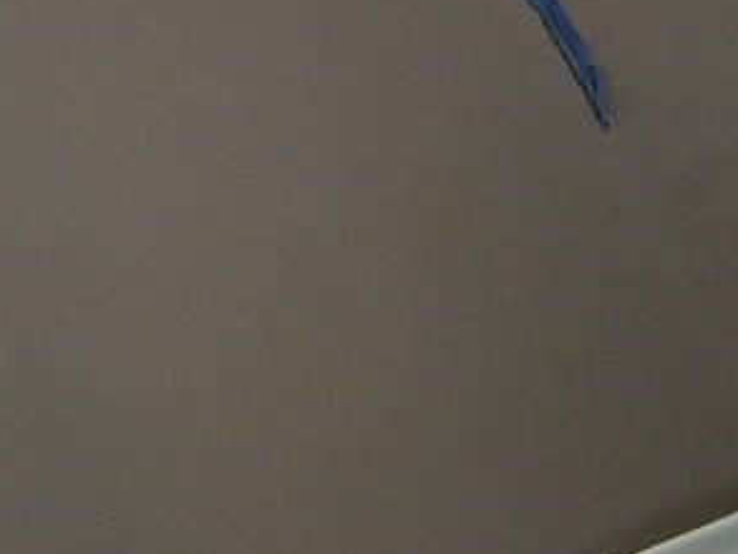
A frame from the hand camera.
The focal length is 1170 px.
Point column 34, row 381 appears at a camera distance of 46.8 cm.
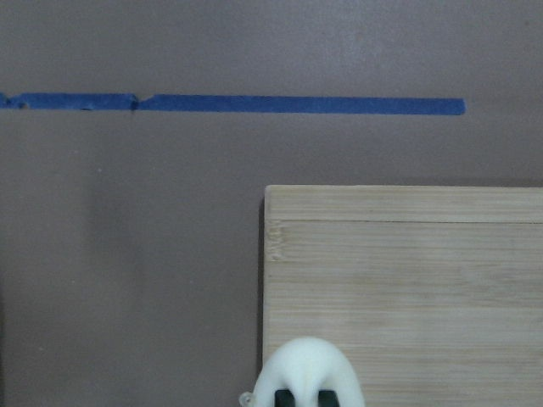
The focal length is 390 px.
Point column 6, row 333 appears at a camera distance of 22.9 cm.
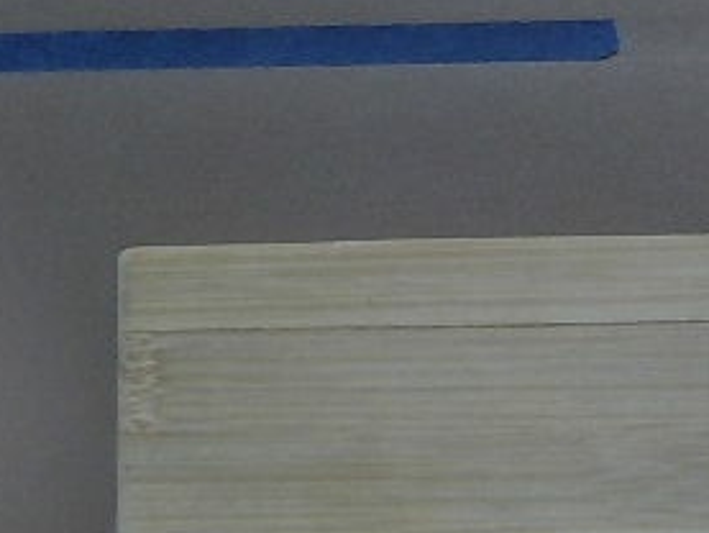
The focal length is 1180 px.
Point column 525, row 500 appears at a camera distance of 26.6 cm.
